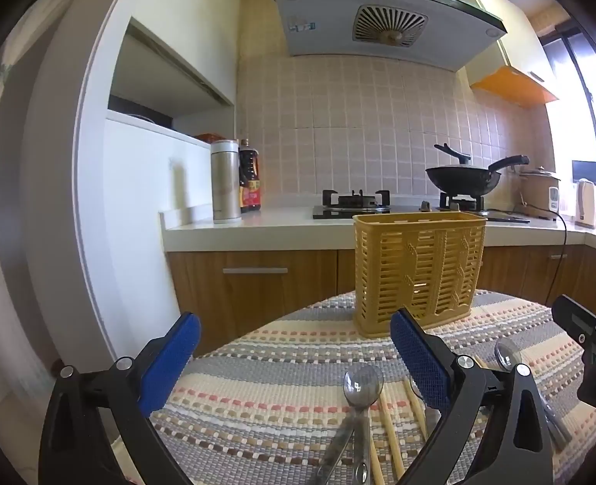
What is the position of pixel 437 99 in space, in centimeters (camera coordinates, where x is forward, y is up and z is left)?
(88.1, 71.7, -69.8)

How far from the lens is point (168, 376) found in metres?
0.07

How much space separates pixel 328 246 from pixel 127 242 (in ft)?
1.31

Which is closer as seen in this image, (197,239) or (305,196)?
(197,239)

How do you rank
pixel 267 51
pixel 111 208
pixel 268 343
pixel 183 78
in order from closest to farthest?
1. pixel 268 343
2. pixel 111 208
3. pixel 183 78
4. pixel 267 51

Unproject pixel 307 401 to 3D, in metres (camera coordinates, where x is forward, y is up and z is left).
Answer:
(0.187, -0.149, -0.009)

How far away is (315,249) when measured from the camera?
1.549 ft

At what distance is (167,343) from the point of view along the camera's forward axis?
76mm

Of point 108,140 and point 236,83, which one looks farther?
point 236,83

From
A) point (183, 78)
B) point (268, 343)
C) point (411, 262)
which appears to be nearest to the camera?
point (411, 262)

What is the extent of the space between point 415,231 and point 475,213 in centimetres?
61.4

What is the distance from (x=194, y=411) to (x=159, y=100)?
104.1 centimetres

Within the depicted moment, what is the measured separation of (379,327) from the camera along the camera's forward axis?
0.27 meters

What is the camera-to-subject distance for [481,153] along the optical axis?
0.91 meters

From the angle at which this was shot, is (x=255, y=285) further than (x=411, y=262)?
Yes

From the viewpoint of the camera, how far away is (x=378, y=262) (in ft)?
0.83

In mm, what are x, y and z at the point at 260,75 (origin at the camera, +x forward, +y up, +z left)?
(930, 804, 176)

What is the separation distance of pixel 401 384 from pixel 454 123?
123.4cm

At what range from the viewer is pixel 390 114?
3.048 feet

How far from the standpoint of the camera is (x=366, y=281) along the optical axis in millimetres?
267

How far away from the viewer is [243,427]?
0.514ft

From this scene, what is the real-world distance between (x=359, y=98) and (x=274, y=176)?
1.796 feet

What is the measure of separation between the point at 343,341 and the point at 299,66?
1.15 metres
